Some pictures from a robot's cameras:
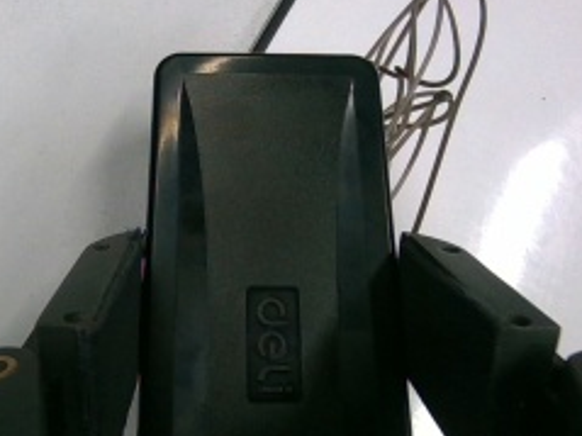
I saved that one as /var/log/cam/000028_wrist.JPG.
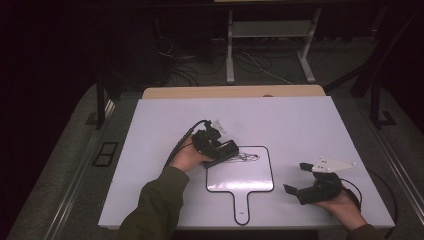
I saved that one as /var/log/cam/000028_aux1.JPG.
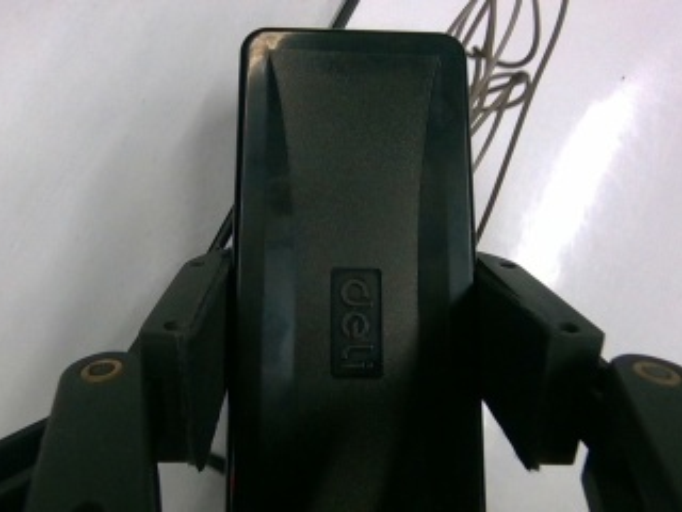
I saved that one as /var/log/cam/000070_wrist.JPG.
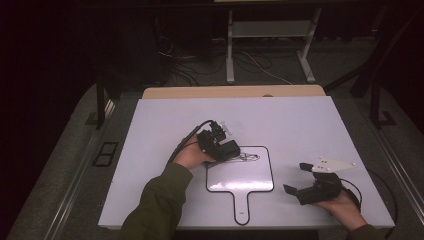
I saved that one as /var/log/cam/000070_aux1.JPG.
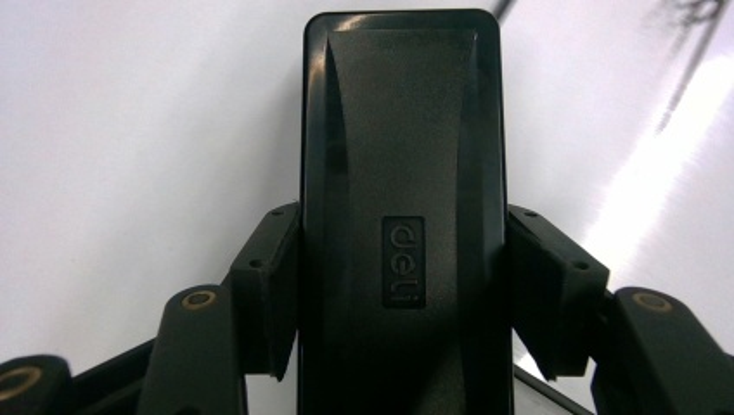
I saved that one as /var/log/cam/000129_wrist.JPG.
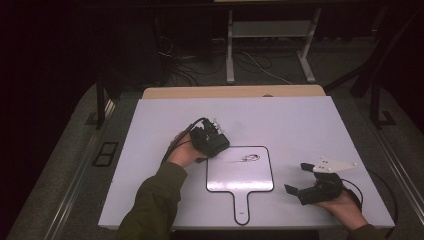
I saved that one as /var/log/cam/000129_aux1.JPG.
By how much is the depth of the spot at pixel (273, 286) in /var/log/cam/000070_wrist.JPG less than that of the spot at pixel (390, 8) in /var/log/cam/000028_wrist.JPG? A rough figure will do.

3 inches

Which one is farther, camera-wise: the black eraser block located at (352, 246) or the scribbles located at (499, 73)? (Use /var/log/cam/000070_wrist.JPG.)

the scribbles

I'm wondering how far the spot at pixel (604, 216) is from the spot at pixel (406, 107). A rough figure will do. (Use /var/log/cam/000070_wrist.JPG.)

3 inches

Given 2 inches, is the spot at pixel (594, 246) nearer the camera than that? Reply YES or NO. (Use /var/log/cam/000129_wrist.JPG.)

NO

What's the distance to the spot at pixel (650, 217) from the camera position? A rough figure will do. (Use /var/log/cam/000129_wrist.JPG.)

4 inches

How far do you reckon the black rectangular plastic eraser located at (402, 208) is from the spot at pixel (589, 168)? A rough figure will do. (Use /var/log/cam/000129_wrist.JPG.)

3 inches

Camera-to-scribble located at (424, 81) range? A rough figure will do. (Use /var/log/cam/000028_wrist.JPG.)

6 inches

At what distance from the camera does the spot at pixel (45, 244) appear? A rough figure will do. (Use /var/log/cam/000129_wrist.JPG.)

6 inches

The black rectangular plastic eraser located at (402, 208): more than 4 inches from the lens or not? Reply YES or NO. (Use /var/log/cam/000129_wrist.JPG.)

NO

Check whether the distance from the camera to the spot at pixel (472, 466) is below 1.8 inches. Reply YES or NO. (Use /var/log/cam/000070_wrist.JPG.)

NO

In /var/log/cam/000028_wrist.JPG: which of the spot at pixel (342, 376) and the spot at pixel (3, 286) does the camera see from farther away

the spot at pixel (3, 286)

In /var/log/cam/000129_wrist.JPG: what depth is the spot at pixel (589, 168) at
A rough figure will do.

5 inches

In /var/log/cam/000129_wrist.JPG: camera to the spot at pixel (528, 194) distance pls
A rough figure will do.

5 inches

